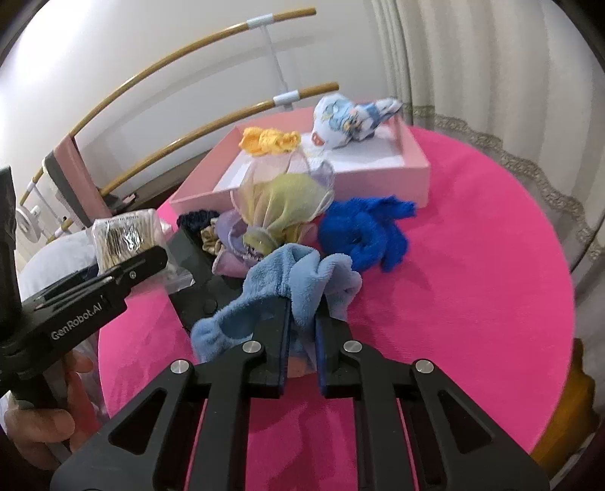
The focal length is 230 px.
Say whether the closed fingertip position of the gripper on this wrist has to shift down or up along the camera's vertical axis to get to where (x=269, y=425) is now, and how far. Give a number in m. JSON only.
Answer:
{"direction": "down", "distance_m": 0.076}

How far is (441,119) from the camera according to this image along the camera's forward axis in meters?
0.920

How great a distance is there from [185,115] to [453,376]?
1.649m

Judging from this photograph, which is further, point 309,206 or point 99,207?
point 99,207

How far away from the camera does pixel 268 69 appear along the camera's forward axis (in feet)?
3.738

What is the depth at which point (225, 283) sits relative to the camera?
0.169 meters

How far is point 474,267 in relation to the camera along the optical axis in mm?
144

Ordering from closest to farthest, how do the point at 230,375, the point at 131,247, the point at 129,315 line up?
the point at 230,375 → the point at 131,247 → the point at 129,315

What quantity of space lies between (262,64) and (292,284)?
59.75 inches

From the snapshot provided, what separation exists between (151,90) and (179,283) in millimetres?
1553

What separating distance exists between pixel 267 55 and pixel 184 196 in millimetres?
1342

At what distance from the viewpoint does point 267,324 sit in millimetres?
92

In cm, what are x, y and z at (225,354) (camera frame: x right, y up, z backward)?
(-2.6, -3.8, -7.3)

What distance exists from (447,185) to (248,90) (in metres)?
1.424

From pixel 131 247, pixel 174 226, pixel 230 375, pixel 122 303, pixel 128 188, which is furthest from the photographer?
pixel 128 188

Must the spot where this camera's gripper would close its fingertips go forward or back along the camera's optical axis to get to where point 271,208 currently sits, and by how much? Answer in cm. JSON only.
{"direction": "forward", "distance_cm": 2.5}

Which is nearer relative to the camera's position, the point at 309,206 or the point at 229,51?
the point at 309,206

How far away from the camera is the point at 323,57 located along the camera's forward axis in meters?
1.140

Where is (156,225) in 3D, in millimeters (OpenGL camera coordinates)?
(-109, 15, -154)

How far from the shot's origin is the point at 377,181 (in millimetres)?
188

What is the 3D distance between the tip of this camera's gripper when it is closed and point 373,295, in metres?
0.059

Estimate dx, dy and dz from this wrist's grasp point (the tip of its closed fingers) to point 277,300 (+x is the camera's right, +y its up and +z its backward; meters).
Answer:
(-0.012, 0.010, 0.019)

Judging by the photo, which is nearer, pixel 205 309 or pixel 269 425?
pixel 269 425

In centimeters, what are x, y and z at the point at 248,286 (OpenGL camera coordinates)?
(-2.5, -2.1, -11.4)

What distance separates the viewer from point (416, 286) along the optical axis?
152 millimetres

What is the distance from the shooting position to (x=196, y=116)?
1232mm

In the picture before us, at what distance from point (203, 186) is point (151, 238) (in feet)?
0.622
